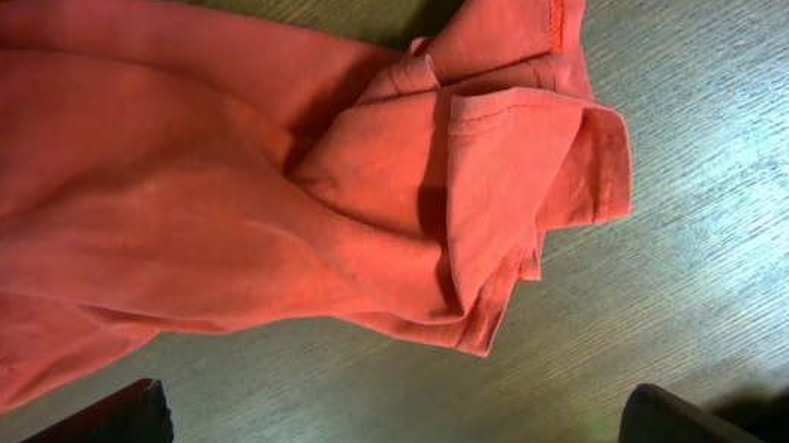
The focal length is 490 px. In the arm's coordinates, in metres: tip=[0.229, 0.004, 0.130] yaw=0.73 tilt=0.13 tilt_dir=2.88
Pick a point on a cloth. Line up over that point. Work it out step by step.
Cloth: at (208, 171)
Where the gripper would land: (417, 216)
Offset right in the picture ≈ -0.093 m
Offset up in the picture ≈ 0.019 m
Picture right, in the arm's axes = (cos(yaw), sin(yaw)) = (cos(0.73), sin(0.73)) = (0.745, 0.667)
Picture up, in the arm's axes = (-sin(yaw), cos(yaw)) = (-0.667, 0.745)
Move = offset right × picture right + offset up × picture up = -0.093 × (0.745, 0.667) + 0.019 × (-0.667, 0.745) = (-0.082, -0.048) m
New position = tip + move = (0.229, 0.004) + (-0.082, -0.048) = (0.147, -0.044) m
Length of the move = √((-0.082)² + (-0.048)²) = 0.095 m
Lined up before the move (within 0.02 m)? 0.095 ≥ 0.02, so no
